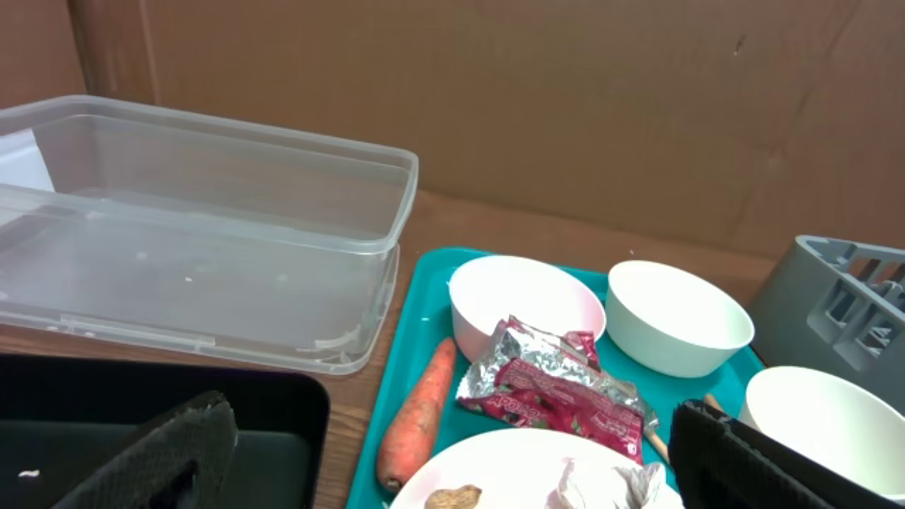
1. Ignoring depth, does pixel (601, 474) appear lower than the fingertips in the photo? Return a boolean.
True
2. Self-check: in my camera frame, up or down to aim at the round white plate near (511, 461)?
down
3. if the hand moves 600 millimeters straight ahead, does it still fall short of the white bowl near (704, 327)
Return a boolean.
False
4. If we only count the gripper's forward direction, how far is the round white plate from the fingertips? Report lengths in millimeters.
112
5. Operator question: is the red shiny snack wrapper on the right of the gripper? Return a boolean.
True
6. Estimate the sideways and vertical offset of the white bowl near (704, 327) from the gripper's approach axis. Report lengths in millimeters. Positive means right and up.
(223, -163)
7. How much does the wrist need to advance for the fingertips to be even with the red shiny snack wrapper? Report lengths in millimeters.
139
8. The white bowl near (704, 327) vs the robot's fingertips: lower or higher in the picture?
Higher
